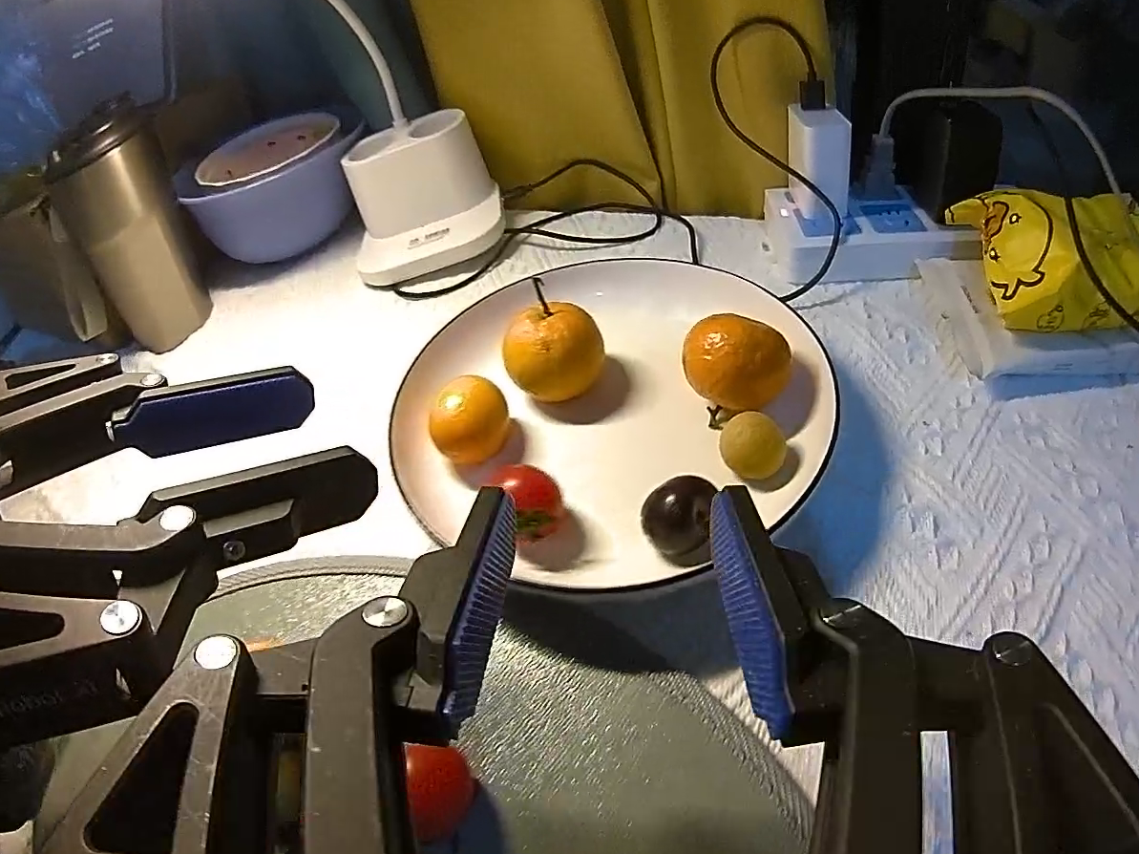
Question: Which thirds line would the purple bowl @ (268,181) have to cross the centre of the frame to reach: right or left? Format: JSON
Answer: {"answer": "right"}

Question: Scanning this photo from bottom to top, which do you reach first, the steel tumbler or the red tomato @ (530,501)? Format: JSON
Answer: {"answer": "the red tomato"}

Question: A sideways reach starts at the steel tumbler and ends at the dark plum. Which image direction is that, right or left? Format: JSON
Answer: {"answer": "right"}

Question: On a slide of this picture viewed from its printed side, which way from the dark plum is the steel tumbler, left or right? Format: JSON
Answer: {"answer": "left"}

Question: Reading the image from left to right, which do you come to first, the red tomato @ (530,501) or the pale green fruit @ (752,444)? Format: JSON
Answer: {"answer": "the red tomato"}

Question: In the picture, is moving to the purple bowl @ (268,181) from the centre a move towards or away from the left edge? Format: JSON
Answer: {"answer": "towards"}

